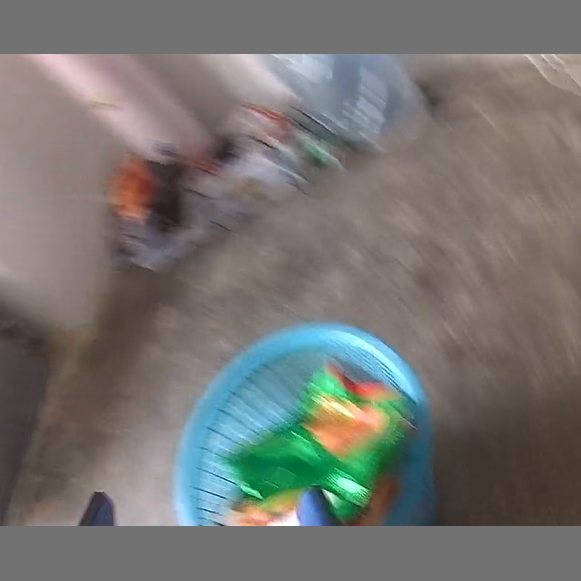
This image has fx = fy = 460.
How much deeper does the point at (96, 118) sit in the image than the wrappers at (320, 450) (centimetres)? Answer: about 99.8 cm
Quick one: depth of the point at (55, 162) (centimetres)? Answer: about 123.1 cm
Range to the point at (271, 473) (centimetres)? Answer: about 39.7 cm
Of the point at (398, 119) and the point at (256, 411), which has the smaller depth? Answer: the point at (256, 411)
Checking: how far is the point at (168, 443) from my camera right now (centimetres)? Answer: about 79.0 cm
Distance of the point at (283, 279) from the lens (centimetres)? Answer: about 90.1 cm
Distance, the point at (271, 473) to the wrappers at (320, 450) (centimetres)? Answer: about 5.0 cm
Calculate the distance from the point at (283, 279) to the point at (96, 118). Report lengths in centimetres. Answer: about 99.2 cm
